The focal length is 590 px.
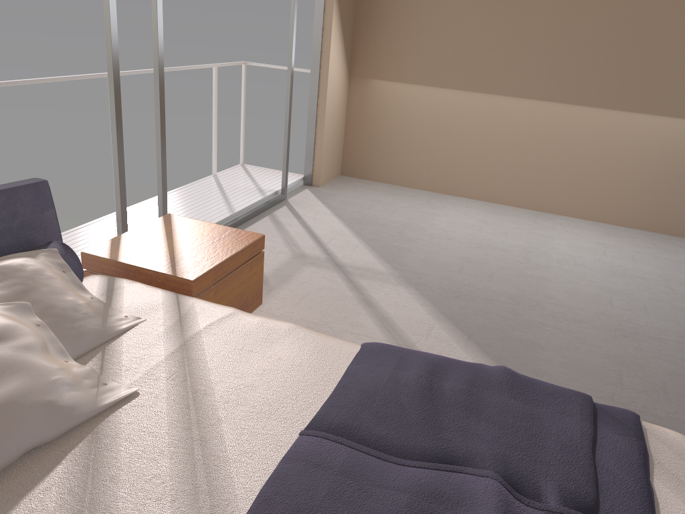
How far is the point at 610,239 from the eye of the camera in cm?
512

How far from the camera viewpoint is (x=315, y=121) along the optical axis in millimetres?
5604

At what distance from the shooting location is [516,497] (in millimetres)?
1379

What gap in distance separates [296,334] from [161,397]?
54 cm

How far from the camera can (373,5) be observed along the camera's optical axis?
5635 millimetres

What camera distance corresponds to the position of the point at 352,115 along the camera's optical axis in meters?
6.07

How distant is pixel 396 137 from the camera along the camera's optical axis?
5985 mm

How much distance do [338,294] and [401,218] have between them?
1.69m

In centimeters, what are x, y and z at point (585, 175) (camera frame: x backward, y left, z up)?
(-548, -225, 75)

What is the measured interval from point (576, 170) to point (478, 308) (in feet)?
8.30

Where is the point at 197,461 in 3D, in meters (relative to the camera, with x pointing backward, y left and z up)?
(-1.45, 0.35, -0.50)

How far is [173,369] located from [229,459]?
43 cm

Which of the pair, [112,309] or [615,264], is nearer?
[112,309]

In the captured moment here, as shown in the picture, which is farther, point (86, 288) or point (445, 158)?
point (445, 158)

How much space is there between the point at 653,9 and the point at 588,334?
3.07m

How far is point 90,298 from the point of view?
6.68 feet

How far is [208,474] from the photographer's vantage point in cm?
141

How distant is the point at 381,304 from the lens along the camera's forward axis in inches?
142

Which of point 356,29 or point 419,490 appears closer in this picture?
point 419,490

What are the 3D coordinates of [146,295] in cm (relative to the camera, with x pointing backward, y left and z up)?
(-221, 73, -14)

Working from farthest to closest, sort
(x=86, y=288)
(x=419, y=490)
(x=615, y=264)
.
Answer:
(x=615, y=264)
(x=86, y=288)
(x=419, y=490)

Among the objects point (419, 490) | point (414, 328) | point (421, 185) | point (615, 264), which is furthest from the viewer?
point (421, 185)

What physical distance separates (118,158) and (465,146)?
3585 mm
